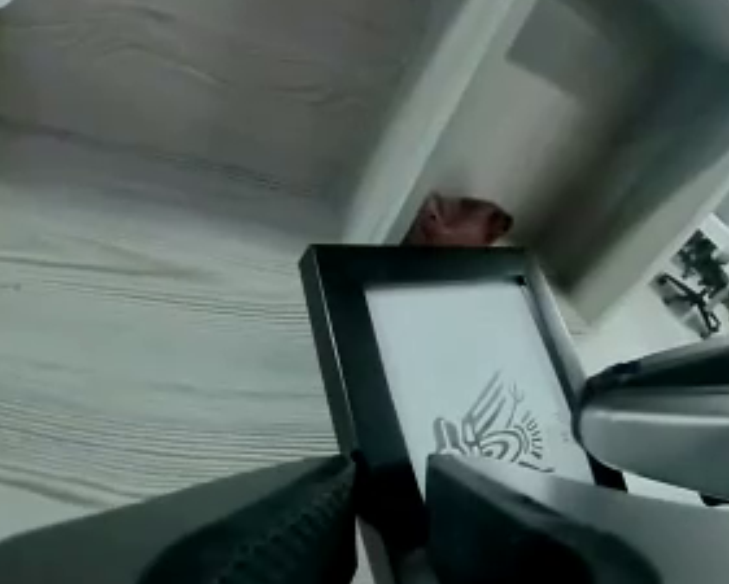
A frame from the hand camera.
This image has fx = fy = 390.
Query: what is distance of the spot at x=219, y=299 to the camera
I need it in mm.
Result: about 218mm
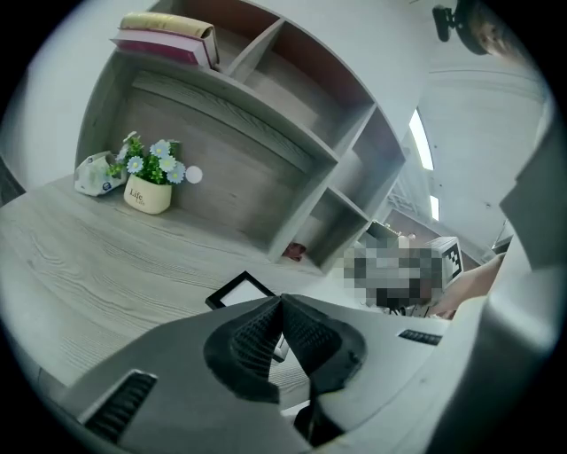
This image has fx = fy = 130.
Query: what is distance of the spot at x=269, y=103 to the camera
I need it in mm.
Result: about 200mm
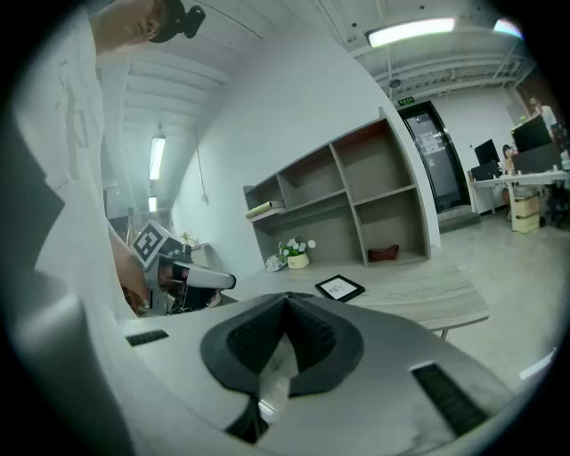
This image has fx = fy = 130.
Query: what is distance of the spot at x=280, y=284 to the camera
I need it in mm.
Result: about 621mm
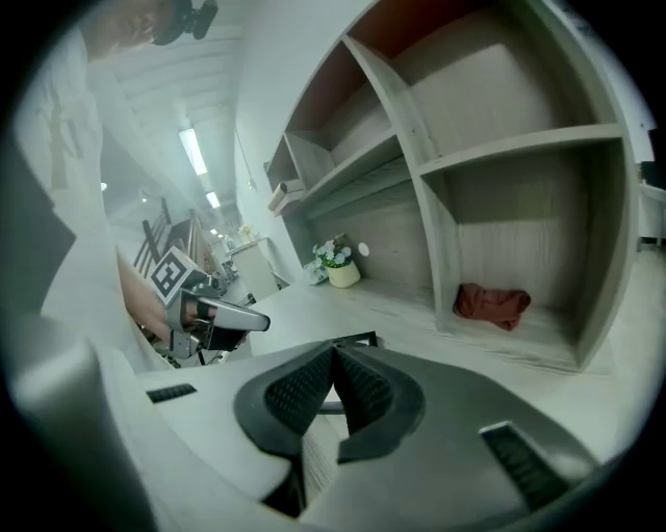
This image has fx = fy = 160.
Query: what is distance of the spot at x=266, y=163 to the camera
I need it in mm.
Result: about 620mm
